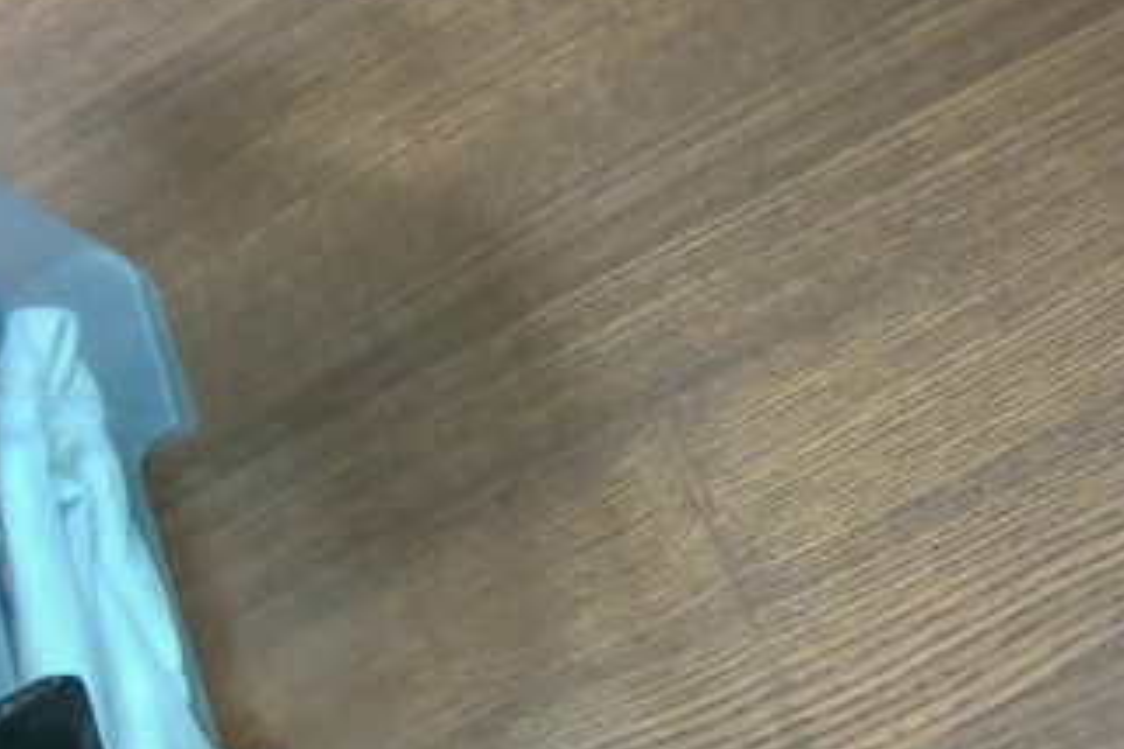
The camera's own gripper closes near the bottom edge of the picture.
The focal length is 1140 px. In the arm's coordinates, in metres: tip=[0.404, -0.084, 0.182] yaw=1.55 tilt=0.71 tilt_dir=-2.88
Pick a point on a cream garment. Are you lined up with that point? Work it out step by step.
Cream garment: pixel (99, 635)
Spot straight below the gripper: (861, 658)
Error right in the image ~ -0.182 m
Error up in the image ~ 0.003 m
Image right, in the arm's axes = (cos(yaw), sin(yaw)) = (cos(1.55), sin(1.55)) = (0.021, 1.000)
Image up, in the arm's axes = (-sin(yaw), cos(yaw)) = (-1.000, 0.021)
Move = error right * image right + error up * image up = -0.182 * (0.021, 1.000) + 0.003 * (-1.000, 0.021) = (-0.007, -0.182) m
New position = tip + move = (0.404, -0.084) + (-0.007, -0.182) = (0.397, -0.266) m
Distance to move = sqrt((-0.007)**2 + (-0.182)**2) = 0.182 m
Lined up (within 0.02 m)? 0.182 >= 0.02, so no
